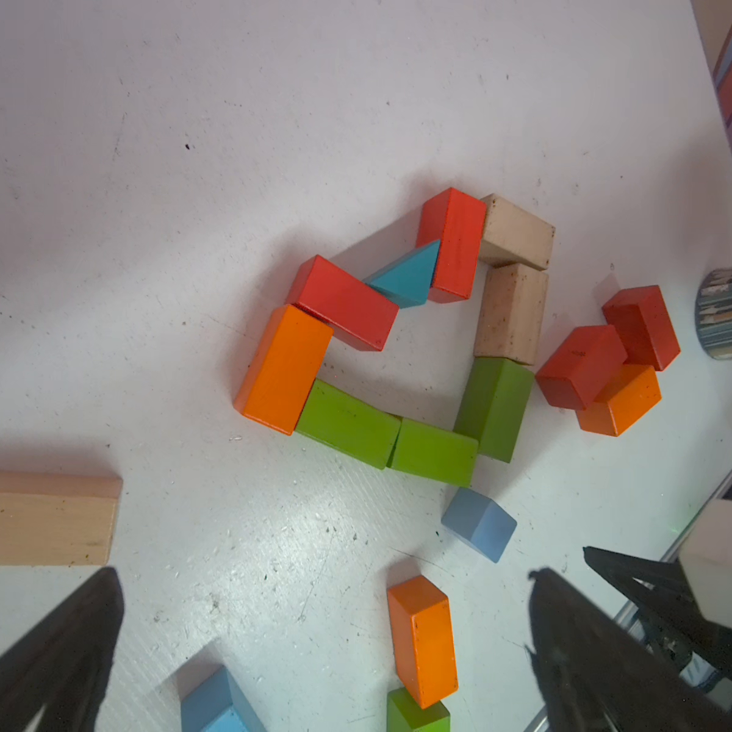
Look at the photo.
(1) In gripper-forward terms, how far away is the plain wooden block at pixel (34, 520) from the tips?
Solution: ~6.5 centimetres
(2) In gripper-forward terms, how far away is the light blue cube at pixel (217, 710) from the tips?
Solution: ~4.8 centimetres
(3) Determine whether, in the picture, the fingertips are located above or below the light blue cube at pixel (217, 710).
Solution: Above
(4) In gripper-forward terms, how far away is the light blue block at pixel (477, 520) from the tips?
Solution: ~13.2 centimetres
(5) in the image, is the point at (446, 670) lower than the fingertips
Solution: Yes
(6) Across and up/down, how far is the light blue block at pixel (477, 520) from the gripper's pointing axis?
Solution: Right by 10.4 centimetres, down by 12.1 centimetres
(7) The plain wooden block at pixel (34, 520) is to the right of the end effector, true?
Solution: No
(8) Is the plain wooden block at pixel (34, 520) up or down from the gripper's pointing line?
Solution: Down
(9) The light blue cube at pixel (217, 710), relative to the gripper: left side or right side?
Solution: Left
